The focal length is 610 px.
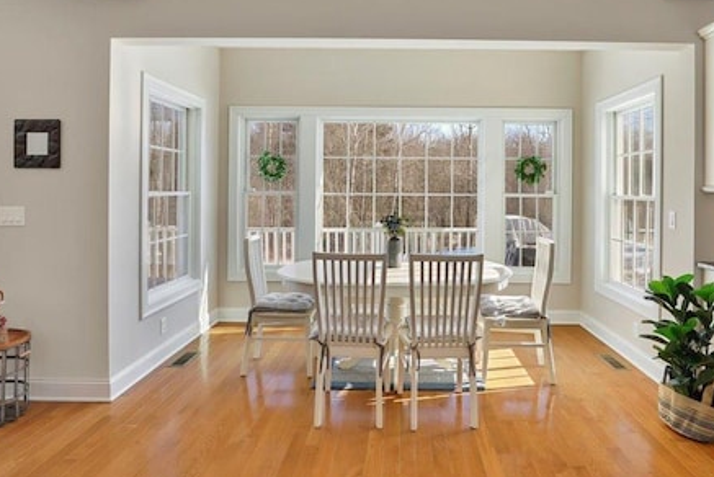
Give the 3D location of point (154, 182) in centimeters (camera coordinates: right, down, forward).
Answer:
(-160, -46, 497)

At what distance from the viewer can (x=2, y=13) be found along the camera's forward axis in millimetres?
3980

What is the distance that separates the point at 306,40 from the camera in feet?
12.5

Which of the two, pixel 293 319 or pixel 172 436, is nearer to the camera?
pixel 172 436

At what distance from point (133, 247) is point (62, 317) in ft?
2.00

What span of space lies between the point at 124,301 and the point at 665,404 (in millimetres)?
3432

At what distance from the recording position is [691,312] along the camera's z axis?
10.9ft

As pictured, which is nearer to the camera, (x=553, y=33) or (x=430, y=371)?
(x=553, y=33)

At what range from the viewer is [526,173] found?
5964mm

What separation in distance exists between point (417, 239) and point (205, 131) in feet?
7.57

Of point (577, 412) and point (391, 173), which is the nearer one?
point (577, 412)

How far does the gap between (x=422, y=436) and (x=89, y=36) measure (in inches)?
125

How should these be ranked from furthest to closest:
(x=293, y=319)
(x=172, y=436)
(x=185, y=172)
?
(x=185, y=172), (x=293, y=319), (x=172, y=436)

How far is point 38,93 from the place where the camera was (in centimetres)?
399

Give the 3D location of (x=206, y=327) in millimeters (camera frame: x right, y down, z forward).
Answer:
(-1414, 834, 5994)

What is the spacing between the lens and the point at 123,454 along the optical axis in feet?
10.8

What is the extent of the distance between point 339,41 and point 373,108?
2.23m

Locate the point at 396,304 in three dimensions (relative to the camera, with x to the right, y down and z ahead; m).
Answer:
(0.28, 0.45, 4.26)

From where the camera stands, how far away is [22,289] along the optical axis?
408cm

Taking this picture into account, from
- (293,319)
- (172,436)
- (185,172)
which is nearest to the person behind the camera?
(172,436)

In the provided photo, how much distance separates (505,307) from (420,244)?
6.14ft

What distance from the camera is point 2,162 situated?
4023 millimetres

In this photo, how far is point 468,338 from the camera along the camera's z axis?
3607mm
